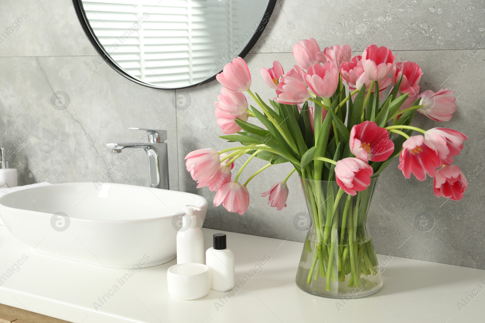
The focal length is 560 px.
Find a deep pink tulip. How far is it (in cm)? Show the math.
Location: (418, 158)
Edge pixels: (410, 136), (425, 179)
Apparent size = sqrt((425 - 410)^2 + (179 - 136)^2) = 46 px
Physical size: about 6.8 cm
Depth = focal length * physical size / apparent size = 560 * 6.8 / 46 = 82.8 cm
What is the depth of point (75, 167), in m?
1.570
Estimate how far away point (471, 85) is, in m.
1.057
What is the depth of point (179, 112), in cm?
136.5
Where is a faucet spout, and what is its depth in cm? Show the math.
Location: (152, 156)
Edge pixels: (133, 128), (168, 188)
Apparent size = sqrt((168 - 133)^2 + (188 - 128)^2) = 69 px
Physical size: about 16.5 cm
Depth = focal length * physical size / apparent size = 560 * 16.5 / 69 = 133.9 cm
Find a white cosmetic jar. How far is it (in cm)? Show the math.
Location: (188, 281)
Edge pixels: (167, 283), (210, 279)
Apparent size = sqrt((210 - 167)^2 + (283 - 279)^2) = 43 px
Physical size: about 7.4 cm
Depth = focal length * physical size / apparent size = 560 * 7.4 / 43 = 96.4 cm
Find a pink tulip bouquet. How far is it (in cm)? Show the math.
Location: (332, 146)
Edge pixels: (185, 158), (466, 139)
Apparent size = sqrt((466 - 185)^2 + (158 - 139)^2) = 282 px
Physical size: about 48.0 cm
Depth = focal length * physical size / apparent size = 560 * 48.0 / 282 = 95.3 cm
